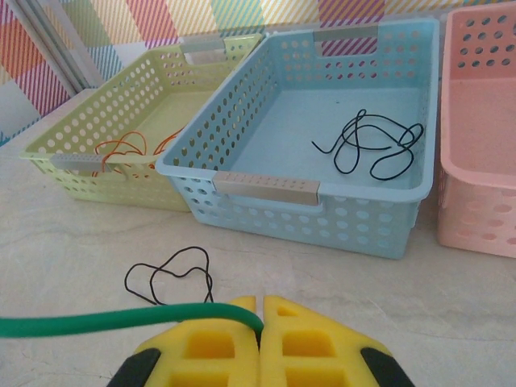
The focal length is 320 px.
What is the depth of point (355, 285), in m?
0.239
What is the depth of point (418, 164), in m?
0.283
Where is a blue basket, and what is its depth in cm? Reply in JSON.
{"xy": [244, 164], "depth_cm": 37.2}
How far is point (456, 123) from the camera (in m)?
0.338
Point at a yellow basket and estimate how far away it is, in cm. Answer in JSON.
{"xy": [156, 94], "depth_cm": 54.6}
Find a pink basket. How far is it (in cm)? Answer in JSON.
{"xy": [477, 187], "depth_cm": 18.6}
